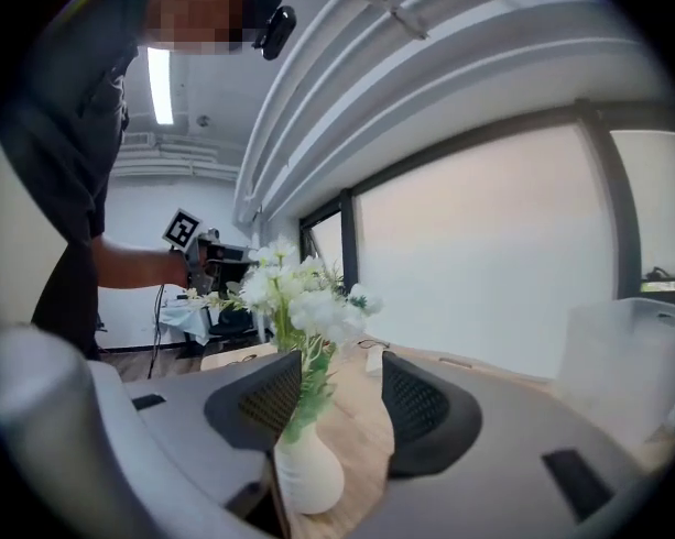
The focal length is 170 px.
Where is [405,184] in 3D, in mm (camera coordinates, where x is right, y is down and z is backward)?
(425, -537, -927)

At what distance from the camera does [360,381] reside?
1.505ft

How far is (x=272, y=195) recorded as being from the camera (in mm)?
1707

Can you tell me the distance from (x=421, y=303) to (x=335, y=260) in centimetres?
95.6

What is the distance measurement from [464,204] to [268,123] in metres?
1.150

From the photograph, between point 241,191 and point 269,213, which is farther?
point 269,213

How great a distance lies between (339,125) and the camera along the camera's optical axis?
79.3 cm

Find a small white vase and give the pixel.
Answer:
[307, 471]

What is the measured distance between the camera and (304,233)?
1.957 m

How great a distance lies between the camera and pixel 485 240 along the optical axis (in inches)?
24.11

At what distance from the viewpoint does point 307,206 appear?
1.596 metres

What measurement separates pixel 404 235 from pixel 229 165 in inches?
98.99

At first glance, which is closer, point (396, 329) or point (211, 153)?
point (396, 329)

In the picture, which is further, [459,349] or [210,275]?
[459,349]

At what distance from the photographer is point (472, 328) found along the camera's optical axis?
2.205ft

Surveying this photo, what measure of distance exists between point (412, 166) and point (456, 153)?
26.2 cm

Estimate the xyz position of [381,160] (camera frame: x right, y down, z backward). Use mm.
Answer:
(261, -662, -875)

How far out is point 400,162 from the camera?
87.4cm
